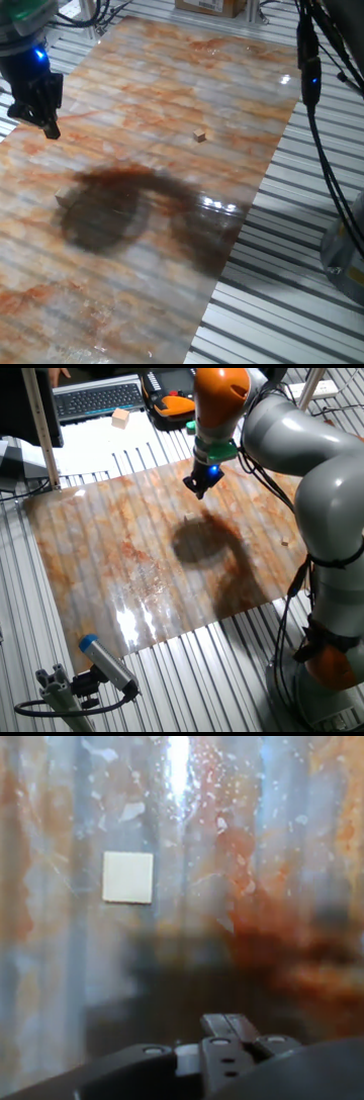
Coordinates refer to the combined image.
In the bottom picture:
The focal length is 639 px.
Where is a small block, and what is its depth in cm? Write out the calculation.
Location: (128, 878)
Endpoints: (128, 851), (128, 903)
Size in the image = 903 − 851 = 52 px
Actual size ≈ 3.1 cm
Distance from the camera = focal length × actual size ÷ size in the image = 639 × 3.1 ÷ 52 = 38.1 cm
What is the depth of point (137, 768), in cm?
40.7
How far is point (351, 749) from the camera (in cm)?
39.8
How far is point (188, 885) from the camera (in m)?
0.41
